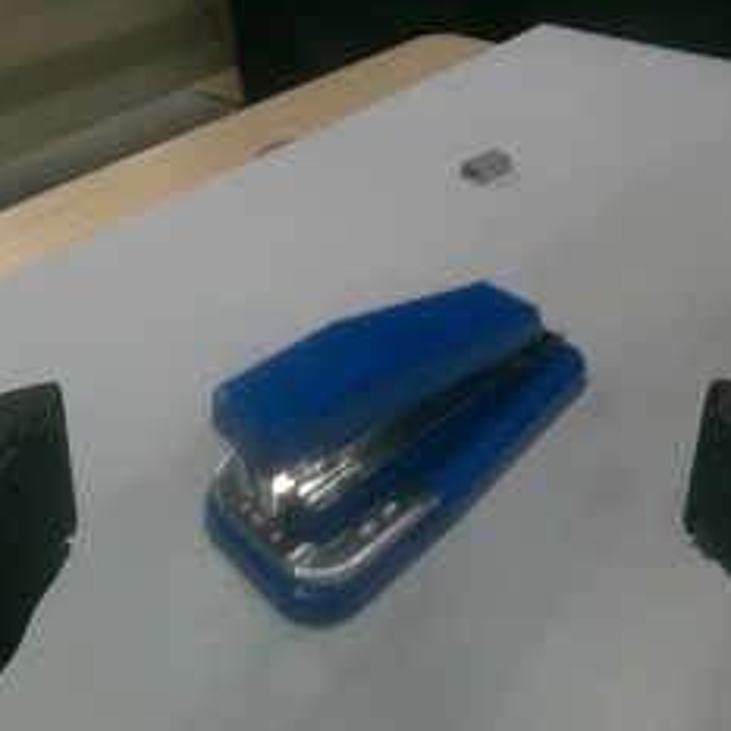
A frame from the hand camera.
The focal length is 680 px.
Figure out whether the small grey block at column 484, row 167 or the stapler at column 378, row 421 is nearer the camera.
The stapler

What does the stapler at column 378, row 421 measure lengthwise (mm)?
Roughly 113 mm

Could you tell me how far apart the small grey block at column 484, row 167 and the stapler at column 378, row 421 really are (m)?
Roughly 0.214 m

